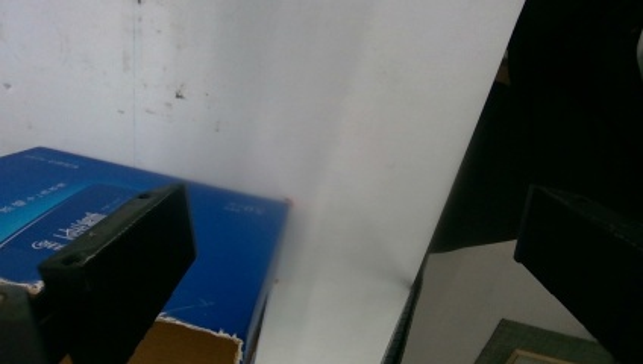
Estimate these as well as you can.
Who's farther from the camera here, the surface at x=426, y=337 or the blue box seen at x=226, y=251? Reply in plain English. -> Between the surface at x=426, y=337 and the blue box seen at x=226, y=251, the object deeper in the scene is the surface at x=426, y=337.
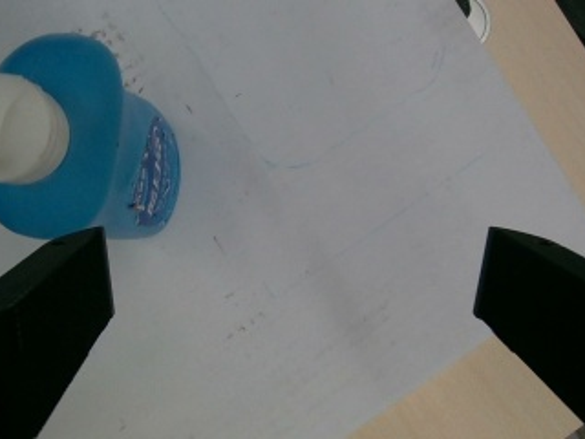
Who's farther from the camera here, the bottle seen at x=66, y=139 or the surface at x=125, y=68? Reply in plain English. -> Between the bottle seen at x=66, y=139 and the surface at x=125, y=68, the object deeper in the scene is the surface at x=125, y=68.
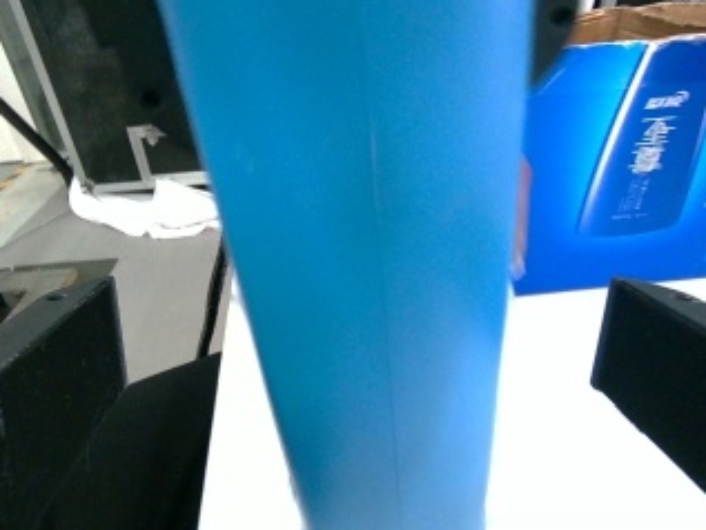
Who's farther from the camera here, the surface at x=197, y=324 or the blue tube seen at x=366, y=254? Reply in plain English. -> Between the surface at x=197, y=324 and the blue tube seen at x=366, y=254, the object deeper in the scene is the surface at x=197, y=324.
